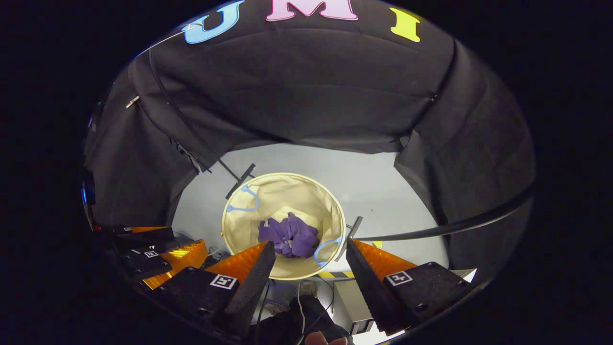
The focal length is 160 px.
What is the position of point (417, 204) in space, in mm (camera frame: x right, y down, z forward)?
(658, 190, 737)

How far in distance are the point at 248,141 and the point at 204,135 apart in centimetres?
33.5

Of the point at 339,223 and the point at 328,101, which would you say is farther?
the point at 328,101

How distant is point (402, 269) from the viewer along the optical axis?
0.072 metres

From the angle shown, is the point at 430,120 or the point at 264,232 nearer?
the point at 264,232

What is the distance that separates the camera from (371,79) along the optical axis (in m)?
0.541

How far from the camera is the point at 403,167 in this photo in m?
0.902

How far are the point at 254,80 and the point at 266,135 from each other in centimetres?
45.0

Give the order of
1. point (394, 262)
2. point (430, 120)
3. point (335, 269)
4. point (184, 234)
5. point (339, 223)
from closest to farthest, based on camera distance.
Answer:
1. point (394, 262)
2. point (339, 223)
3. point (335, 269)
4. point (430, 120)
5. point (184, 234)

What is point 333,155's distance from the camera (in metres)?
0.927

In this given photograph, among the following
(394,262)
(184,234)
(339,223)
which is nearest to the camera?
(394,262)

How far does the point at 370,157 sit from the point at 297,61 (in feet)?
2.441

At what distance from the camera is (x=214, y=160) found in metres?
1.066

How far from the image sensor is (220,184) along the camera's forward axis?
0.974 metres

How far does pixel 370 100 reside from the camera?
0.661m

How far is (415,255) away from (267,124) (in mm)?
1156

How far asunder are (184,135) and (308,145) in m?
0.884

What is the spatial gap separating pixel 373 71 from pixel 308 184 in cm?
64.5

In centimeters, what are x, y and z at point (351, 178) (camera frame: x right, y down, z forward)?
(25.0, 1.3, 84.6)

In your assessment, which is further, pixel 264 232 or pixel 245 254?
pixel 264 232

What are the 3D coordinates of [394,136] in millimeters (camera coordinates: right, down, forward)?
(604, -313, 917)

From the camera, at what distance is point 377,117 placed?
77.1 cm
